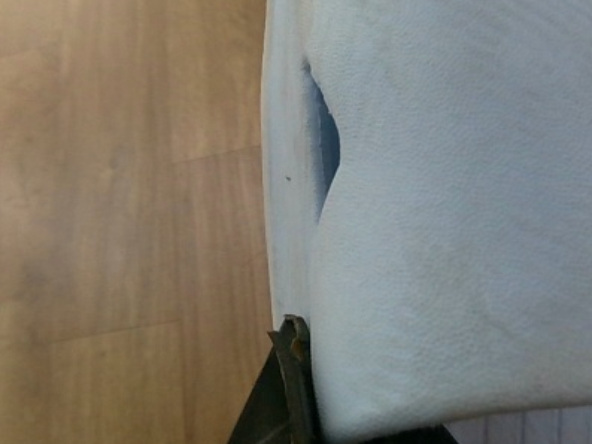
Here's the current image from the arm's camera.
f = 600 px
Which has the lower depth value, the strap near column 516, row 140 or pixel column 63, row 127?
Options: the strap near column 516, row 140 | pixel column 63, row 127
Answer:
the strap near column 516, row 140
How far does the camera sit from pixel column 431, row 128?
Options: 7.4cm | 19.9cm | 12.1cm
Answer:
7.4cm
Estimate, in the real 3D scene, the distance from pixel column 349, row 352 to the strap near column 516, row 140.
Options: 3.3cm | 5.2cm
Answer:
3.3cm
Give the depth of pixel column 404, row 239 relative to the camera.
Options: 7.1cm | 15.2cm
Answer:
7.1cm
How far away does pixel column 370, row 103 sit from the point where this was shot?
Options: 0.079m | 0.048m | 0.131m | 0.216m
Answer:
0.079m
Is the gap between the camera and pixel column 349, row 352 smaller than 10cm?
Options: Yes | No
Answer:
Yes
